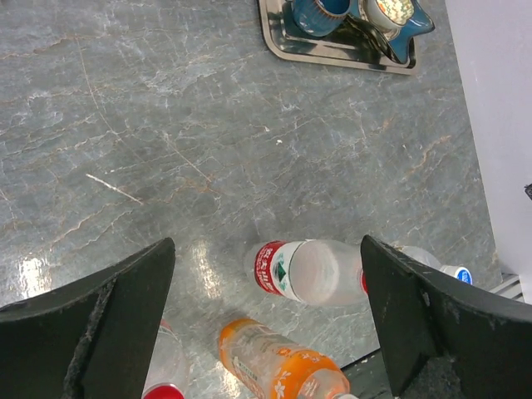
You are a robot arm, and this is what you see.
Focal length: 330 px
fingertips → the blue mug (centimetres) = 44
the red label @ x=264, y=255 depth from viewpoint (centimetres) = 37
